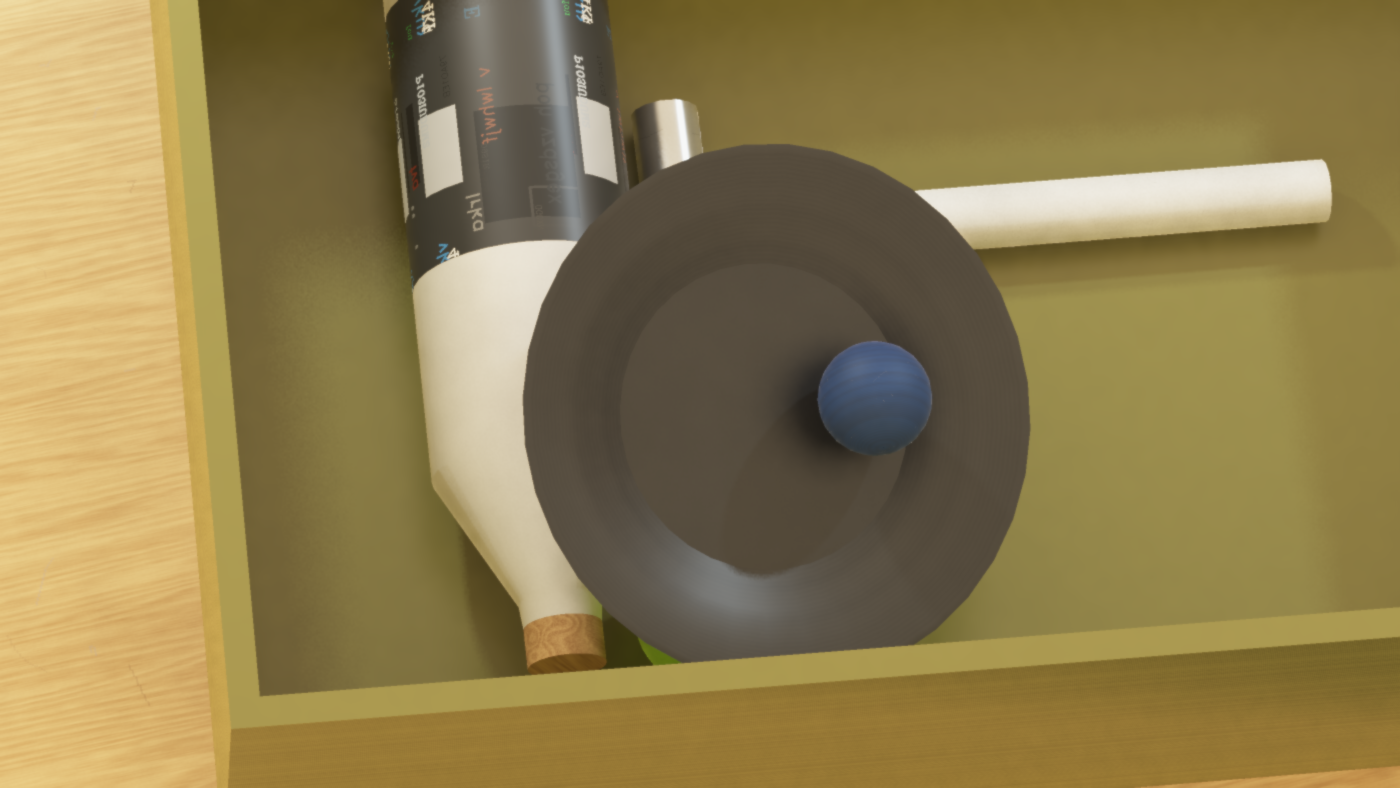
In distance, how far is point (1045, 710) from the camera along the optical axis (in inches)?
85.38

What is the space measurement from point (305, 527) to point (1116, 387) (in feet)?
1.073

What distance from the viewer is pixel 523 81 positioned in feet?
7.423

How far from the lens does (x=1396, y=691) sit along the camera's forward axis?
2.196 m

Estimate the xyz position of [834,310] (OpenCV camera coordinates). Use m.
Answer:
(0.051, -0.032, 2.223)

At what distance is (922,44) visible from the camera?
2380mm

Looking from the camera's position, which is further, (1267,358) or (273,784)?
(1267,358)

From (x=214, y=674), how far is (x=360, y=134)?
26.1cm

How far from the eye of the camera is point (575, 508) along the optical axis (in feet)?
7.117

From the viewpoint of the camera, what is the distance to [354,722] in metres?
2.087

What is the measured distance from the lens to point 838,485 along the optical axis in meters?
2.218

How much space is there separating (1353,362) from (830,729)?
0.314m

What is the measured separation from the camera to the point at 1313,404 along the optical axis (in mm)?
2340

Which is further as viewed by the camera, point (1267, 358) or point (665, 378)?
point (1267, 358)

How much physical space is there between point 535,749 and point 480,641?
13.7 cm

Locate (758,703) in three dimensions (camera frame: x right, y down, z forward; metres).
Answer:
(0.021, 0.112, 2.120)

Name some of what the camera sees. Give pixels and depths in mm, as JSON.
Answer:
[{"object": "ball", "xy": [874, 398], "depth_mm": 2182}]

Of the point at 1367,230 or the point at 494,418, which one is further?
the point at 1367,230
